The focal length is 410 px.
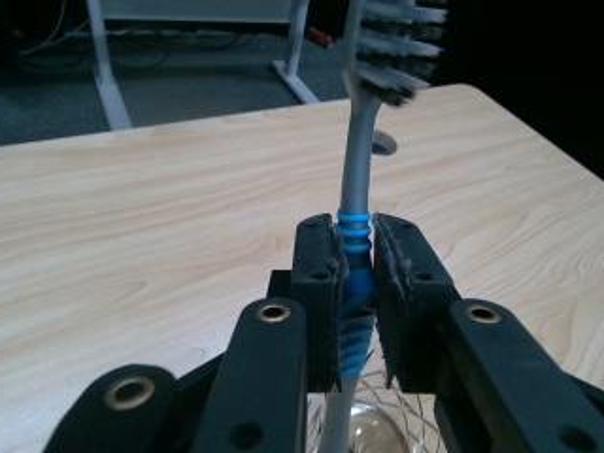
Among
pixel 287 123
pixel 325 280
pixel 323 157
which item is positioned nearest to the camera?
pixel 325 280

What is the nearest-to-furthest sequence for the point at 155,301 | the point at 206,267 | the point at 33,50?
1. the point at 155,301
2. the point at 206,267
3. the point at 33,50

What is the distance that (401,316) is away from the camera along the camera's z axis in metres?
0.08

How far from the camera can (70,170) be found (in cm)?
33.9

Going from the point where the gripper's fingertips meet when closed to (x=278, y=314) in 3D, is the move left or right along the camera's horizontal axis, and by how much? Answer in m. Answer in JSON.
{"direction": "left", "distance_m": 0.017}

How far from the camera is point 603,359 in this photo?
305 millimetres

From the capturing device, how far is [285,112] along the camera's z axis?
45.6cm

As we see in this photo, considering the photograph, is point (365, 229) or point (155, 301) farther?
point (155, 301)

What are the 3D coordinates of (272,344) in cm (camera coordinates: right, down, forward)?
(-0.5, 1.9, 6.5)

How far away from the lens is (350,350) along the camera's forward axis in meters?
0.10

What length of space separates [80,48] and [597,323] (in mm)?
1974

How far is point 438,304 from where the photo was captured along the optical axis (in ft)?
0.25

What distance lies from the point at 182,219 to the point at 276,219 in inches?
2.97

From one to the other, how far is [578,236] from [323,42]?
2013 mm

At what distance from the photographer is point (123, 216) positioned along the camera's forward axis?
0.32 meters

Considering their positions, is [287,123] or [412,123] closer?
[287,123]

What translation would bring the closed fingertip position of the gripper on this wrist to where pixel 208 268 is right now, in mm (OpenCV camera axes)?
(-80, 23, 186)

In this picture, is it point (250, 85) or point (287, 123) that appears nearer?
point (287, 123)

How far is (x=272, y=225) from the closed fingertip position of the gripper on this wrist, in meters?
0.23

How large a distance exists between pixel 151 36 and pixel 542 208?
1913 mm

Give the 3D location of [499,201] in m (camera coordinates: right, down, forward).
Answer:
(0.206, -0.027, 0.420)

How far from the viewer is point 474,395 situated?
60mm

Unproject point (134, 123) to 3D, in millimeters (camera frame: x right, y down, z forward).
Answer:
(-574, -354, 1422)

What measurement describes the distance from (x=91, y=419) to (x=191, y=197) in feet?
0.99

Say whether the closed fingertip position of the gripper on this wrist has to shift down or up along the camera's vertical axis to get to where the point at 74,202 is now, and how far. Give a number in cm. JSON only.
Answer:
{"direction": "up", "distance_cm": 2.6}

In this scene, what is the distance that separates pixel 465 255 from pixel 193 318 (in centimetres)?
23.3

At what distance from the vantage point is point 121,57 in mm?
1695
